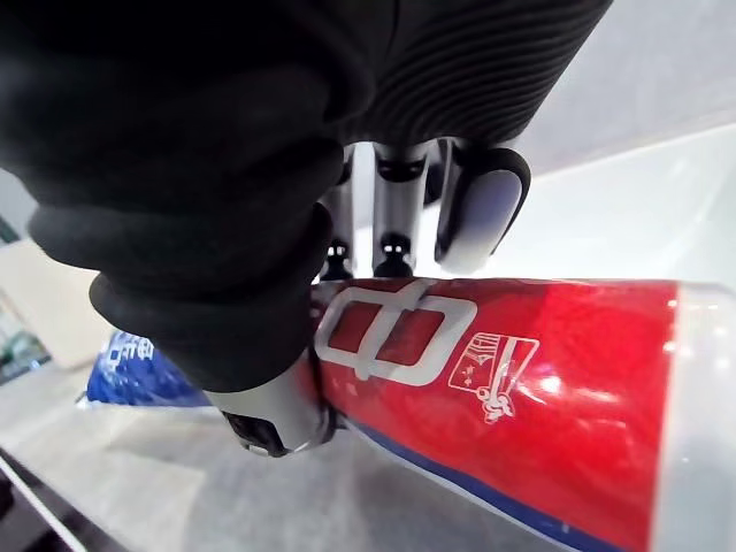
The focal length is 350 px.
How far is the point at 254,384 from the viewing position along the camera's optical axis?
0.073m

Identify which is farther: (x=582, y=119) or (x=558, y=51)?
(x=582, y=119)

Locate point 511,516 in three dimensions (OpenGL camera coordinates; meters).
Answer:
(0.027, -0.040, -0.062)

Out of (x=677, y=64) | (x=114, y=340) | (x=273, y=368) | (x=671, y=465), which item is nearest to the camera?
(x=671, y=465)

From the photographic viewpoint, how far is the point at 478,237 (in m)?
0.104

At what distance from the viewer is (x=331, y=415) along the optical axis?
94 mm

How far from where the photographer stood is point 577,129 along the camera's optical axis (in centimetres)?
38.1

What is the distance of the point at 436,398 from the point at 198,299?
4.8 centimetres

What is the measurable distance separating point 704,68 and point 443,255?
401 millimetres

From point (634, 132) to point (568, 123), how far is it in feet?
0.205

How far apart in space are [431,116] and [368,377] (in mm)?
58

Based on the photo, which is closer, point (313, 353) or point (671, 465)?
point (671, 465)

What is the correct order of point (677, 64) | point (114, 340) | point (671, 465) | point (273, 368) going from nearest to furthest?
point (671, 465), point (273, 368), point (114, 340), point (677, 64)

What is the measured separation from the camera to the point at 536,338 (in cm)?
6.5

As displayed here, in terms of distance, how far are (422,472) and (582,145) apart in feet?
1.434

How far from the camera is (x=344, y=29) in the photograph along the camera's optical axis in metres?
0.046

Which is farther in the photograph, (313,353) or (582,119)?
(582,119)

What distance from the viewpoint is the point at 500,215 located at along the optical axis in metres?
0.097

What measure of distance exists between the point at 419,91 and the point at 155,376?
125mm

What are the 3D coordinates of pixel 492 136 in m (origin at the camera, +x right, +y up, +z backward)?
(0.030, 0.035, -0.080)

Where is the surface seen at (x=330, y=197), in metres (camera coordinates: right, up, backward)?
(-0.010, 0.031, -0.115)

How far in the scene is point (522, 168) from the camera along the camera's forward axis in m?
0.090

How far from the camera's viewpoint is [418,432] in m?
0.069
